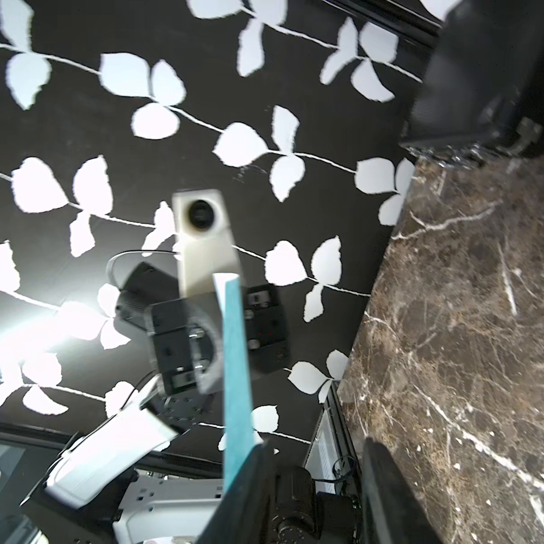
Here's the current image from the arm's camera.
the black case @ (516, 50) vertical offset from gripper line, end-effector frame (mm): 143 up
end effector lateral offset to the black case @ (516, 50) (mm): 194 right
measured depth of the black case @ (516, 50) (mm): 297
